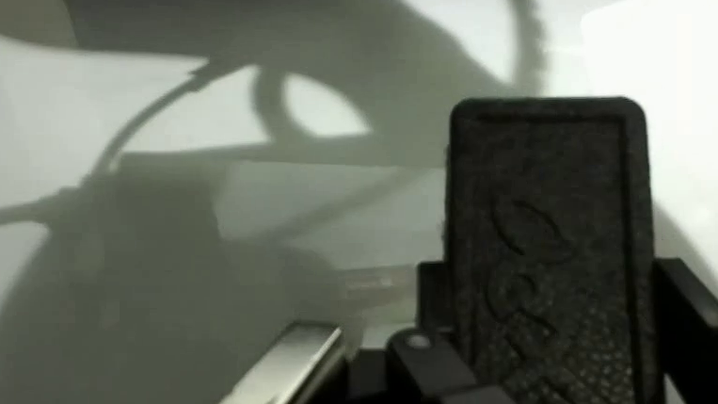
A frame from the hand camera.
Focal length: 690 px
<question>Camera distance of point 103,5? Tell me briefly.</question>
<answer>It's 510 mm away.</answer>
<question>Along the viewing direction, how far away is the black eraser located at 550,205? Tell me briefly.</question>
<answer>It's about 168 mm away.</answer>
<question>For my depth test, please say which of point 479,323 and point 155,5 is the farther object. Tell me briefly.</question>
<answer>Point 155,5 is further.</answer>
<question>How far off is point 481,275 from whoever took this picture? Tell me briefly.</question>
<answer>I'd say 161 mm.</answer>
